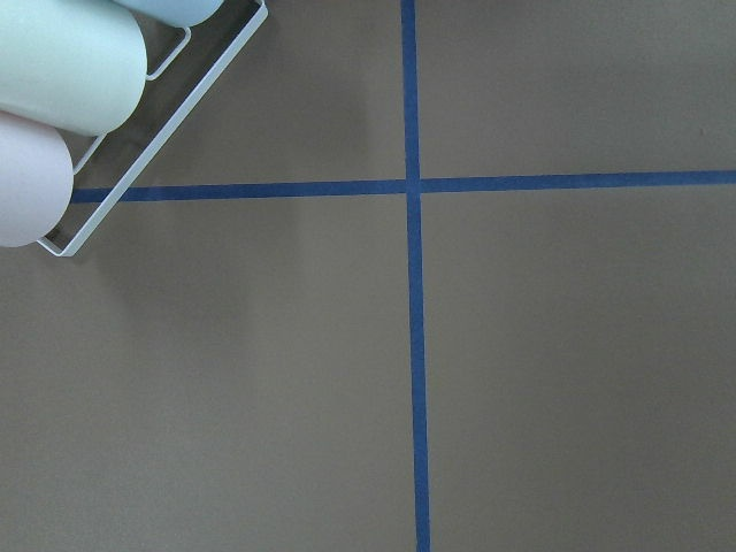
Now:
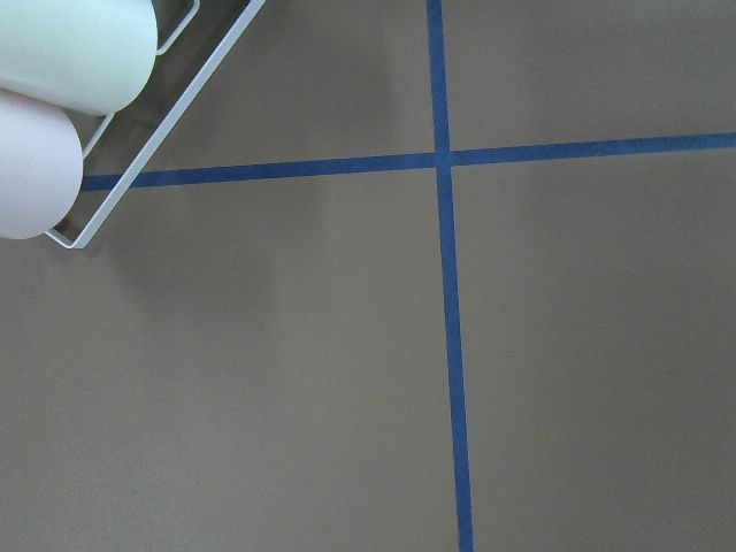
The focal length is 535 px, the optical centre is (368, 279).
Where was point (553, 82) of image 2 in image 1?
[518, 118]
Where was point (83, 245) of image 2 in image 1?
[72, 253]
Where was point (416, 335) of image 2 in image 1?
[383, 350]
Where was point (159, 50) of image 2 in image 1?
[150, 75]
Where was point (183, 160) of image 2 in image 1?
[170, 177]
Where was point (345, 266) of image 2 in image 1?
[318, 282]
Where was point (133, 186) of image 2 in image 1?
[122, 200]
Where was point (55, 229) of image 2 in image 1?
[46, 237]
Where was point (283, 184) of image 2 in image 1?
[263, 203]
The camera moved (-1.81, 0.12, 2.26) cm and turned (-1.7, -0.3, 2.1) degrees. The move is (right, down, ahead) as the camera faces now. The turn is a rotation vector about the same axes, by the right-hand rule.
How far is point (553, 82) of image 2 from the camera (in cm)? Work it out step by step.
In image 1: (518, 118)
Lens distortion: small
With the camera's turn undone = (518, 118) rotated by (1.7, 0.3, -2.1) degrees = (516, 95)
Parallax in x = 516 - 553 = -37 px
Pixels from centre = 516 - 368 = 148 px
Depth = (focal length × move right - pixels from centre × move ahead) / parallax = (535 × (-1.81) - 148 × 2.26) / (-37) = (-968.35 - 334.48) / (-37) = -1302.83 / (-37) = 35.2 cm
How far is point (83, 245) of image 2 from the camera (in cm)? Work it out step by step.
In image 1: (72, 253)
Lens distortion: small
With the camera's turn undone = (72, 253) rotated by (1.7, 0.3, -2.1) degrees = (74, 248)
Parallax in x = 74 - 83 = -9 px, too small to triangulate
Estimated depth ≈ 35.7 cm
